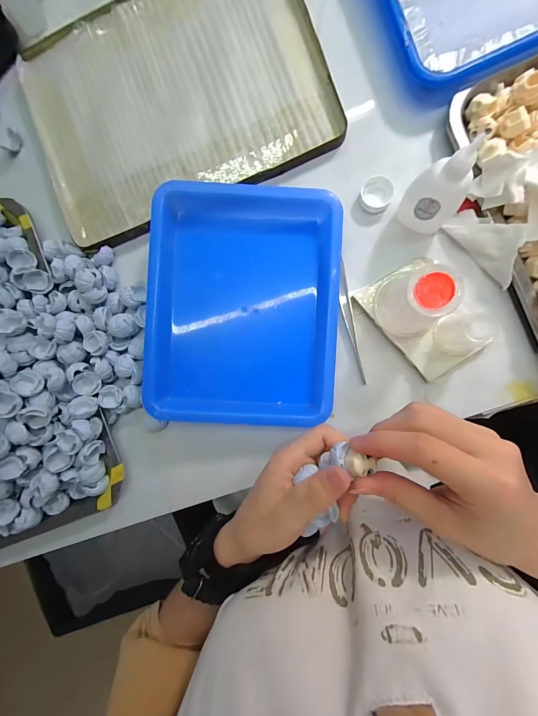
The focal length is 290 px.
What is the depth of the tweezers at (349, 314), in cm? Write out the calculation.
Edges: (341, 258), (365, 384)
Real span parallel to the image plane ≈ 12.6 cm
Span in pixels = √((365 − 341)² + (384 − 258)²) = 128 px
Depth = focal length × real span ÷ span in pixels = 290 × 12.6 ÷ 128 = 28.5 cm
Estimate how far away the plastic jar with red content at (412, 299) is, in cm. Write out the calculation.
Edges: (373, 299), (461, 298)
Real span parallel to the image plane ≈ 7.3 cm
Span in pixels = √((461 − 373)² + (299 − 298)²) = 88 px
Depth = focal length × real span ÷ span in pixels = 290 × 7.3 ÷ 88 = 24.1 cm
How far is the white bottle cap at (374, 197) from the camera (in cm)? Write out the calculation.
Edges: (376, 175), (376, 214)
Real span parallel to the image plane ≈ 3.7 cm
Span in pixels = 214 − 175 = 39 px
Depth = focal length × real span ÷ span in pixels = 290 × 3.7 ÷ 39 = 27.5 cm
